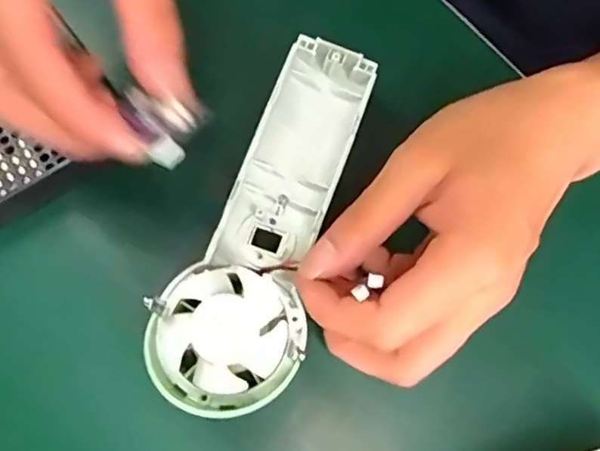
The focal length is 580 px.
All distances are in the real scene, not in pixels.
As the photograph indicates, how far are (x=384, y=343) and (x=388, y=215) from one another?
0.168 ft

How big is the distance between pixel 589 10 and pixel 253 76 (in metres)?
0.20

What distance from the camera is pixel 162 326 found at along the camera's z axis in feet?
0.79

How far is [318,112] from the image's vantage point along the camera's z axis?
0.927ft

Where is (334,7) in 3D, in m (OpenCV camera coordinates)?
(0.021, -0.134, 0.355)

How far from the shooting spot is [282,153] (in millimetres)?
277

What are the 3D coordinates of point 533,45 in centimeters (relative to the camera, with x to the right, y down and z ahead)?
(13.4, -10.3, 33.1)

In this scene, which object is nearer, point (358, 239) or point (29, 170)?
point (358, 239)

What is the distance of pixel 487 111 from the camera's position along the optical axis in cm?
23.6

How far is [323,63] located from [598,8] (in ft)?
0.53

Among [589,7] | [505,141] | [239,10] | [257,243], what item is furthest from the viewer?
[239,10]

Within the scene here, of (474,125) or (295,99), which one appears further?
(295,99)

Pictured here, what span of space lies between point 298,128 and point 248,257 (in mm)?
69

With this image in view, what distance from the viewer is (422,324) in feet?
0.69

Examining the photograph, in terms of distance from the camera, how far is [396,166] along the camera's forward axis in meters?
0.24

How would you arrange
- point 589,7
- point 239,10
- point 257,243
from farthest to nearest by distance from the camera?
1. point 239,10
2. point 589,7
3. point 257,243

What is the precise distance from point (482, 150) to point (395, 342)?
8.0 centimetres

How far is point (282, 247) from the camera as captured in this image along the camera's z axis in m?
0.26

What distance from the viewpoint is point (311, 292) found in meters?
0.23

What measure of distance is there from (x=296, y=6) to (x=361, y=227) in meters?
0.19

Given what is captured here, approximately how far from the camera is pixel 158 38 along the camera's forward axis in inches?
8.15

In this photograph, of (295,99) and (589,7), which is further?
(589,7)

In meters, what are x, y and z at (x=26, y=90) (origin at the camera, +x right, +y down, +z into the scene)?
(-0.093, -0.046, 0.196)
